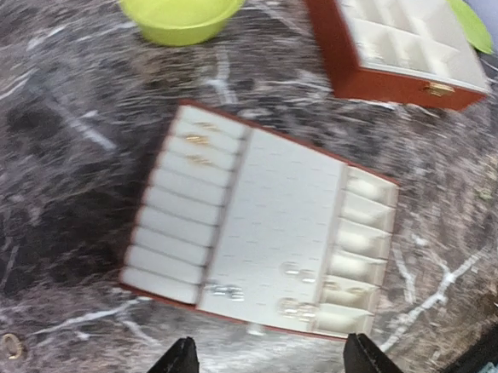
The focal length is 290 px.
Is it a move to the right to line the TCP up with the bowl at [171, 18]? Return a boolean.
False

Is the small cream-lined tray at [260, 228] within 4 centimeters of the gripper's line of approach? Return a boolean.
True

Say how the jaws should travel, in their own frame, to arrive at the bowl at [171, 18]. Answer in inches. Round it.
4 left, 6 up, 9 forward

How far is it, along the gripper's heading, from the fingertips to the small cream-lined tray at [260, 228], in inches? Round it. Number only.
5

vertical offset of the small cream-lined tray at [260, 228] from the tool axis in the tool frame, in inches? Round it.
1 down

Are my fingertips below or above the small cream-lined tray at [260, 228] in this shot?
Below

